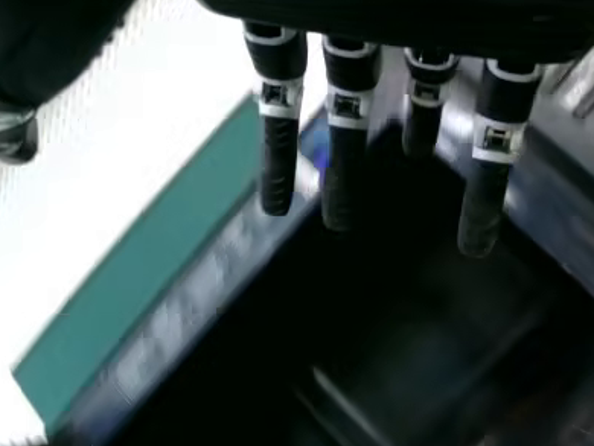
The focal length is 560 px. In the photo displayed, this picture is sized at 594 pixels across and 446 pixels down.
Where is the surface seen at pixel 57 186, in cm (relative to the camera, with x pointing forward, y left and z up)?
(86.1, 38.9, 5.1)

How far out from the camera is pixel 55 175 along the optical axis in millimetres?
866

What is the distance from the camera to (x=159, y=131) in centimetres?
80.8

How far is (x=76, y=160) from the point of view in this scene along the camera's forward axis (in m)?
0.855

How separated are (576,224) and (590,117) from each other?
56mm

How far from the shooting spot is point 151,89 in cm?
83.1

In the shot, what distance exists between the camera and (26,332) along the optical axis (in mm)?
841

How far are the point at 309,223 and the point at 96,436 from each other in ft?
0.695

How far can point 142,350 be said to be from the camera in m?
0.336

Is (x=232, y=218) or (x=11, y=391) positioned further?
(x=11, y=391)

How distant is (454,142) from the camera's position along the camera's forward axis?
0.272m

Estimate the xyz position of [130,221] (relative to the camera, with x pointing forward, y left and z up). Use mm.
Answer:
(791, 241, -1)

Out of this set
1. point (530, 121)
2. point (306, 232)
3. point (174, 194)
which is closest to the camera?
point (530, 121)

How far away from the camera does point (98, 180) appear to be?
830 millimetres

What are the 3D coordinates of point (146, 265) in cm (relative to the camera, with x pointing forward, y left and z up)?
(75.5, 20.6, -6.0)

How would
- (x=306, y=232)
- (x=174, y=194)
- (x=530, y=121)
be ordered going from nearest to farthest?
(x=530, y=121) < (x=306, y=232) < (x=174, y=194)

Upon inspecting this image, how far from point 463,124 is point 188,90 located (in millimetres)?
609

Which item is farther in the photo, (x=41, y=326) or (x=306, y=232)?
(x=41, y=326)

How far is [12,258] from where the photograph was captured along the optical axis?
877 millimetres

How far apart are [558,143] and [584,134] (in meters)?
0.012

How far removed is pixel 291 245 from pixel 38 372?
27.50 inches

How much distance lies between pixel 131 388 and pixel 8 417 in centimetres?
66.1
